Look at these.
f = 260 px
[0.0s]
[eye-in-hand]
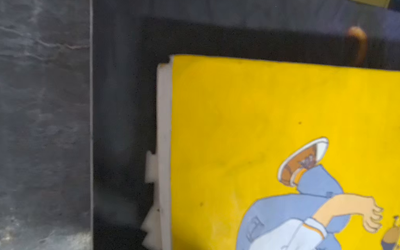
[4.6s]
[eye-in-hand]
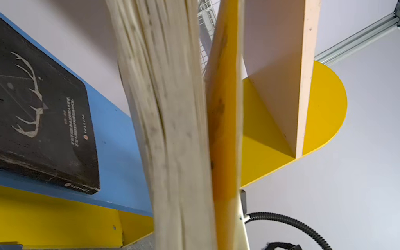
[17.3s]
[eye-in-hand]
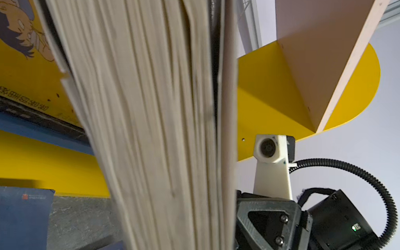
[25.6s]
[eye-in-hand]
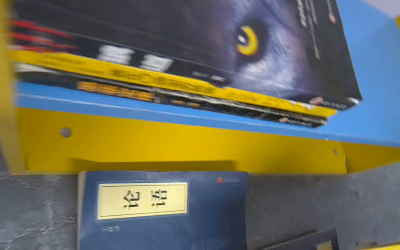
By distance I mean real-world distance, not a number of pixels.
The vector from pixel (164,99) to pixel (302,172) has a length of 32.9 centimeters.
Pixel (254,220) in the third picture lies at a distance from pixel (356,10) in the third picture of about 18.5 centimeters.
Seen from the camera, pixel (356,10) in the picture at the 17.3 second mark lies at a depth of 21.5 centimeters.
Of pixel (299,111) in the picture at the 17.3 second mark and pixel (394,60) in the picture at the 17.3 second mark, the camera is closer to pixel (299,111) in the picture at the 17.3 second mark.
